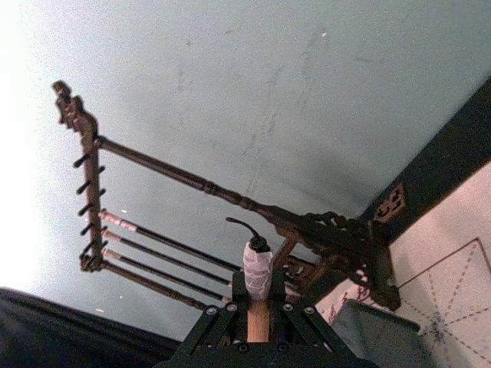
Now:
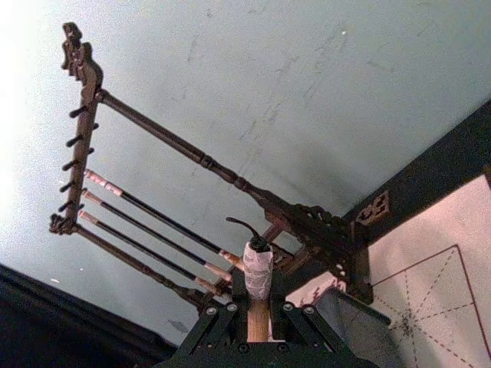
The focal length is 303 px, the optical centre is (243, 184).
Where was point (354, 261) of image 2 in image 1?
[375, 263]
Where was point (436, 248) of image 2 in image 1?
[457, 243]
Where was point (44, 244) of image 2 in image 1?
[81, 280]
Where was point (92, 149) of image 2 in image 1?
[104, 190]
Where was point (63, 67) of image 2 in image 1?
[60, 122]
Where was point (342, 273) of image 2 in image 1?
[364, 279]
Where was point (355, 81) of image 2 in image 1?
[346, 79]
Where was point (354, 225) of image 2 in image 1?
[372, 224]
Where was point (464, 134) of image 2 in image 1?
[472, 114]
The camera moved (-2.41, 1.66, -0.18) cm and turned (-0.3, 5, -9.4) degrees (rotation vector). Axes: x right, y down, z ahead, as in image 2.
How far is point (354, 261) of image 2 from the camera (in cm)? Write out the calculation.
In image 1: (375, 263)
Lens distortion: small
With the camera's turn undone = (375, 263) rotated by (0.3, -5, 9.4) degrees = (331, 277)
Shift in x = 331 - 354 = -23 px
Pixels from centre = 331 - 243 = 88 px
Depth = (focal length * move right - pixels from centre * move ahead) / shift = (303 * (-2.41) - 88 * (-0.18)) / (-23) = (-730.23 - (-15.84)) / (-23) = -714.39 / (-23) = 31.1 cm
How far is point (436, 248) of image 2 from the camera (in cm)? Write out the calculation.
In image 1: (457, 243)
Lens distortion: small
With the camera's turn undone = (457, 243) rotated by (0.3, -5, 9.4) degrees = (408, 268)
Shift in x = 408 - 436 = -28 px
Pixels from centre = 408 - 243 = 165 px
Depth = (focal length * move right - pixels from centre * move ahead) / shift = (303 * (-2.41) - 165 * (-0.18)) / (-28) = (-730.23 - (-29.7)) / (-28) = -700.53 / (-28) = 25.0 cm
